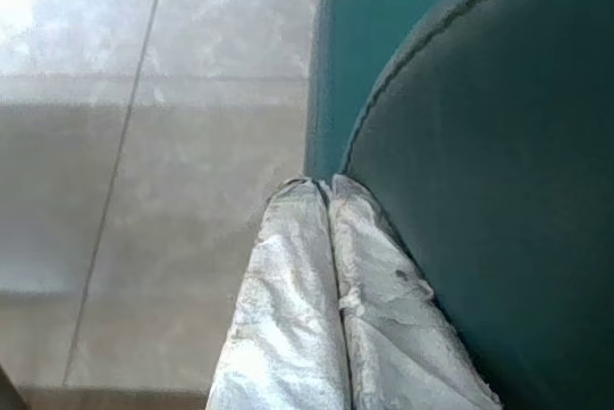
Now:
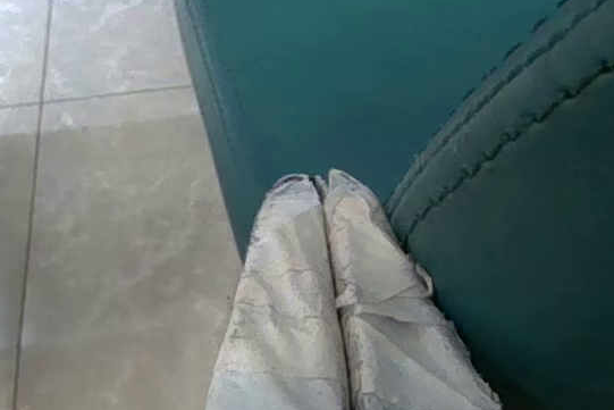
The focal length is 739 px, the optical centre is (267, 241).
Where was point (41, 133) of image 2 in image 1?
[133, 106]
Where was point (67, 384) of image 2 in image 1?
[123, 331]
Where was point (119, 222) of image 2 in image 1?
[191, 195]
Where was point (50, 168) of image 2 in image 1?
[136, 138]
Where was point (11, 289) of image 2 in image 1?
[87, 241]
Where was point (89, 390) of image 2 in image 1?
[141, 339]
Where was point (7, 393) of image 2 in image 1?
[70, 331]
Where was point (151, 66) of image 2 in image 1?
[241, 58]
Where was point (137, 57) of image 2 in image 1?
[230, 48]
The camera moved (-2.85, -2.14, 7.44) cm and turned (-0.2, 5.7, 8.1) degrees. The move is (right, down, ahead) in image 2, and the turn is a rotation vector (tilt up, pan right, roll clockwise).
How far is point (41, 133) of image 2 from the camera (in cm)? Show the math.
In image 1: (133, 106)
Lens distortion: small
With the camera's turn undone = (133, 106) rotated by (0.2, -5.7, -8.1) degrees = (37, 126)
Disparity in y = 126 - 133 = -7 px, too small to triangulate
Depth ≈ 111.6 cm
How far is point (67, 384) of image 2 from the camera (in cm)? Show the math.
In image 1: (123, 331)
Lens distortion: small
With the camera's turn undone = (123, 331) rotated by (0.2, -5.7, -8.1) degrees = (60, 356)
Disparity in y = 356 - 384 = -28 px
Pixels from centre = 356 - 241 = 115 px
Depth = (focal length · move down - pixels from centre · move ahead) / disparity = (739 · (-2.14) - 115 · 7.44) / (-28) = (-1581.46 - 855.6) / (-28) = -2437.06 / (-28) = 87.0 cm
